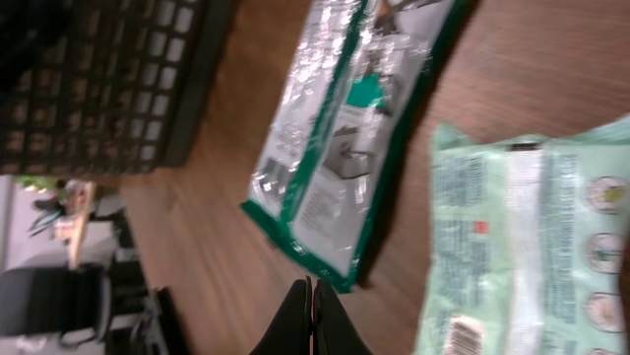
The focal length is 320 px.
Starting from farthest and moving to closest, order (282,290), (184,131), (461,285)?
(184,131) → (282,290) → (461,285)

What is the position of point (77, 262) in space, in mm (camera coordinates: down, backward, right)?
(523, -1922, -1427)

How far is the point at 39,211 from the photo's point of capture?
211.4 centimetres

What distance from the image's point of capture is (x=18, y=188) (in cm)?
202.8

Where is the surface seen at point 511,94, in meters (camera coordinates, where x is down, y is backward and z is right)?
(-0.041, -0.157, 0.099)

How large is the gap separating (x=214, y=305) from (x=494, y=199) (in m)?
0.329

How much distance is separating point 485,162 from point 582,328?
0.065m

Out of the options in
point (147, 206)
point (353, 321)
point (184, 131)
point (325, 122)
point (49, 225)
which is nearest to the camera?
point (353, 321)

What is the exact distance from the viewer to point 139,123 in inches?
15.80

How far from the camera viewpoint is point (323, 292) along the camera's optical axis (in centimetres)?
8.1

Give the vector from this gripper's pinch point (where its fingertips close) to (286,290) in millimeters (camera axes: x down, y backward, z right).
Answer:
(61, -175, -21)

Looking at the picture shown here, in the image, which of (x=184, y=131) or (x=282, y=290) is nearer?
(x=282, y=290)

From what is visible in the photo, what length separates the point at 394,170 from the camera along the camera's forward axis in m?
0.203

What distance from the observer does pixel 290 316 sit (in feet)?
0.226

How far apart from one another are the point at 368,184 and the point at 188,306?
33.5cm

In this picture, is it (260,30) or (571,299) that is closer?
(571,299)

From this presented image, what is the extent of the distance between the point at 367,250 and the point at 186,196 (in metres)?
0.317

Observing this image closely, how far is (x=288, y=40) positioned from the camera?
0.301m

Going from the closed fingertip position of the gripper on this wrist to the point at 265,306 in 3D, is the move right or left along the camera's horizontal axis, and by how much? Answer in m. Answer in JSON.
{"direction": "left", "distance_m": 0.042}

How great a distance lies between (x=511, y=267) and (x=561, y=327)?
2.4 centimetres

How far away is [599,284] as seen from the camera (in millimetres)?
103

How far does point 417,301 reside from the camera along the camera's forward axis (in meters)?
0.184

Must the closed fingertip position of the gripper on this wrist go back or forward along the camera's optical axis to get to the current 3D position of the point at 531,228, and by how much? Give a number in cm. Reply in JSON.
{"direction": "forward", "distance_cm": 2.3}

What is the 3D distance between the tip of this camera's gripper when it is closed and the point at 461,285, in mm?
84

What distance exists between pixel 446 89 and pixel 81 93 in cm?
36.8

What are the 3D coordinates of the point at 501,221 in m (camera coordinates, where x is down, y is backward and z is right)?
(0.018, -0.127, 0.076)

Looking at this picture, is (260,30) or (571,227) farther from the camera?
(260,30)
